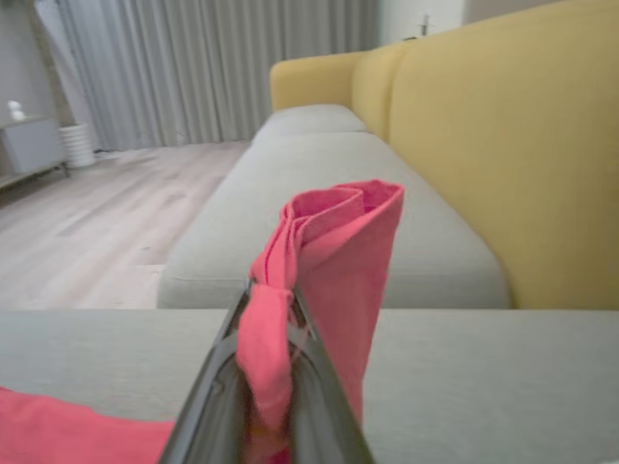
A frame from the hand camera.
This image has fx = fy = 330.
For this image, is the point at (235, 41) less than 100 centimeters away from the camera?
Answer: no
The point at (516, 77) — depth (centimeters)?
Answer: 56.5 centimeters
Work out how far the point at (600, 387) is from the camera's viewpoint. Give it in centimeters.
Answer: 26.1 centimeters
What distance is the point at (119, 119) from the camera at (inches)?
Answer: 131.8 inches
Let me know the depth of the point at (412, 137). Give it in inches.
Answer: 43.2 inches
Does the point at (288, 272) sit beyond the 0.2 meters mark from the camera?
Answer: no
